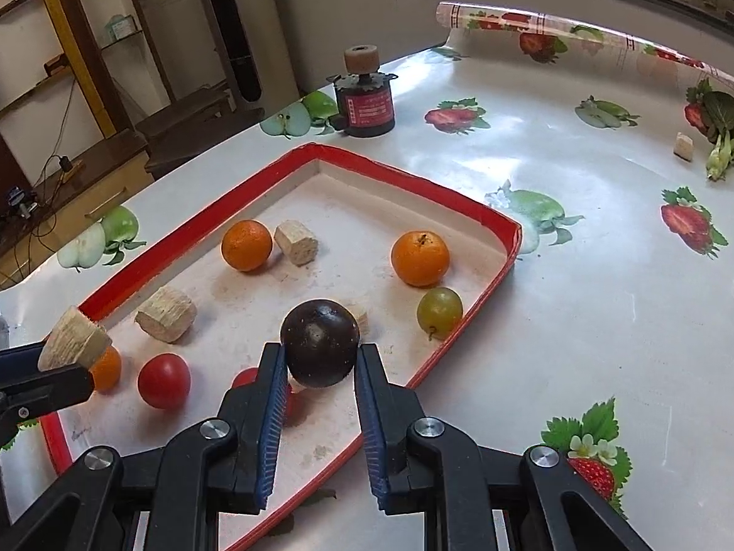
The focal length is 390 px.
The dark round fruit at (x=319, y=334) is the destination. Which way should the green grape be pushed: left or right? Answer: Left.
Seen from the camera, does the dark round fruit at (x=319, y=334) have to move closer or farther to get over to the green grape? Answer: Farther.
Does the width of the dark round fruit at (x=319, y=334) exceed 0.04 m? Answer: Nope.
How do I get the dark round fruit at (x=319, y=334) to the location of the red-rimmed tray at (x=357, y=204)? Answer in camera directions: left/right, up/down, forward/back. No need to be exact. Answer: Right 0.03 m; up 0.06 m; forward 0.19 m.
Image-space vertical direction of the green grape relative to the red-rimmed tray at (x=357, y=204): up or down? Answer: Down.
